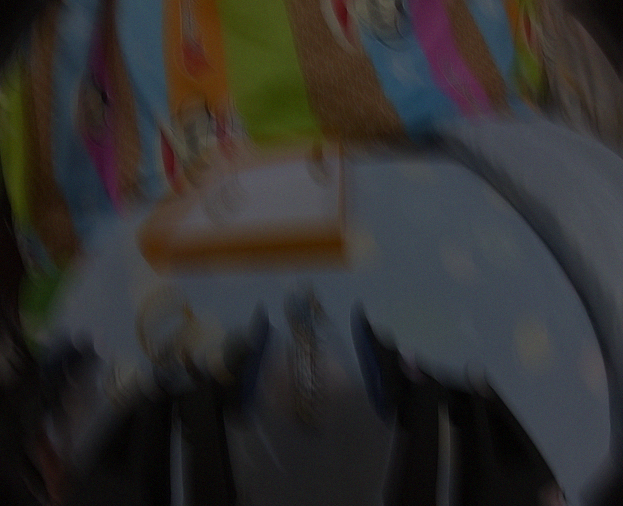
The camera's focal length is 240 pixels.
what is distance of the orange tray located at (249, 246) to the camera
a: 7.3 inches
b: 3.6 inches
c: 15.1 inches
a
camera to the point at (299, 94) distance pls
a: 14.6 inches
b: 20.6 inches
a
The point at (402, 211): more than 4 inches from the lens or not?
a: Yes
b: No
a
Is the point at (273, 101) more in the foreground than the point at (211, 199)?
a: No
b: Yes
a
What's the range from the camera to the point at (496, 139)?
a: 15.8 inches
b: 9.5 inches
b
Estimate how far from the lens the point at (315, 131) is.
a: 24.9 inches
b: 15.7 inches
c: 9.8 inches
b
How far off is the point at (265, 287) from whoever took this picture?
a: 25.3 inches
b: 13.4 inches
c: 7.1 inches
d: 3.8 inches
c
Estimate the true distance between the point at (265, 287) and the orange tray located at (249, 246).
1.4 inches.
